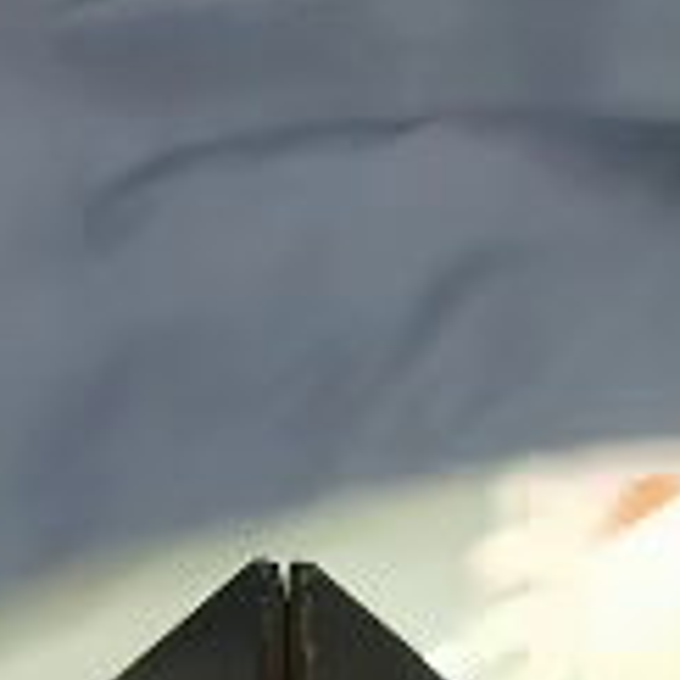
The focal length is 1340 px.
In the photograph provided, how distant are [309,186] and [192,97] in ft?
0.12

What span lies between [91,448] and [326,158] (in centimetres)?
8.9

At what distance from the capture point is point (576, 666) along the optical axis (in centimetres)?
36.4

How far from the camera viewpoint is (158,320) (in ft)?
0.98

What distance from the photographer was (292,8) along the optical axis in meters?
0.31

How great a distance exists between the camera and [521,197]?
0.35 metres

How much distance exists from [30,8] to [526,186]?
0.448 ft

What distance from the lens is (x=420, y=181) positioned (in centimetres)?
33.4

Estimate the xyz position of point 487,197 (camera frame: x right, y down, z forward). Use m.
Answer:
(0.038, -0.036, 0.345)

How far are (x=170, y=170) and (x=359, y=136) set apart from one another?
2.01 inches

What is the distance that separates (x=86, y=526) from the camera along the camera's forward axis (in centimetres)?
28.9

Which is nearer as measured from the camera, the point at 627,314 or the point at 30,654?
the point at 30,654

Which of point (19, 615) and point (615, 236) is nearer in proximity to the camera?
point (19, 615)

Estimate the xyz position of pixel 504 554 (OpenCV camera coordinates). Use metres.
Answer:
(0.043, 0.056, 0.350)

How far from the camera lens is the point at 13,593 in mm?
280

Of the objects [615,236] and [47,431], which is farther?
[615,236]

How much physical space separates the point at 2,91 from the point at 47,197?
2.3 cm

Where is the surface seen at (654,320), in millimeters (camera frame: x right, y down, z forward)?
(88, -5, 376)

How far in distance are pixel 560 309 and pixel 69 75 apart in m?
0.14

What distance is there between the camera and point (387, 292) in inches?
12.96

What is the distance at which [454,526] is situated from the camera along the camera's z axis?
0.34 m
